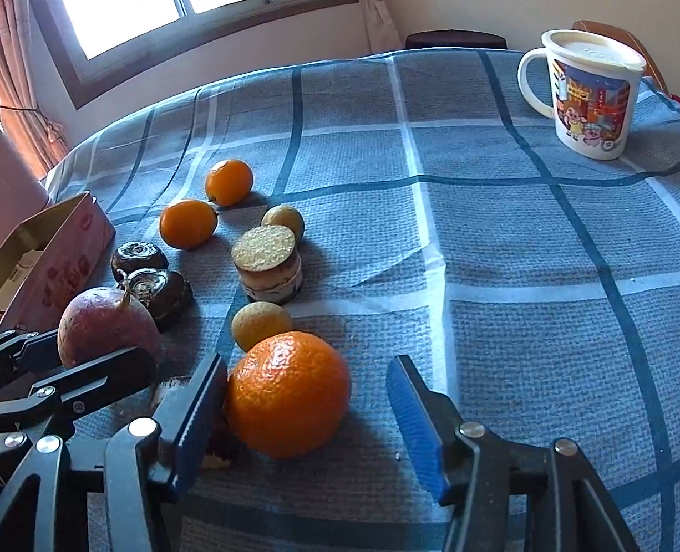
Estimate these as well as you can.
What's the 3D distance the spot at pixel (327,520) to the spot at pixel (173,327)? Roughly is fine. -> 0.13 m
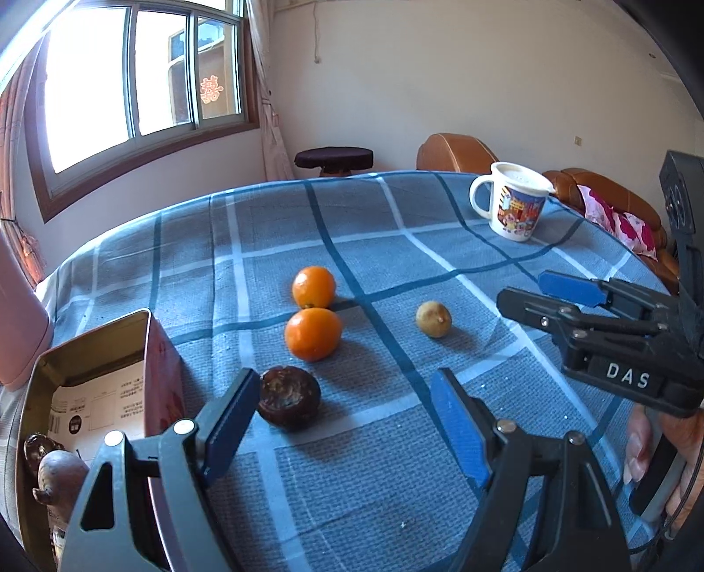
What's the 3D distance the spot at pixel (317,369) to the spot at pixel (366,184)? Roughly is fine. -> 0.27 m
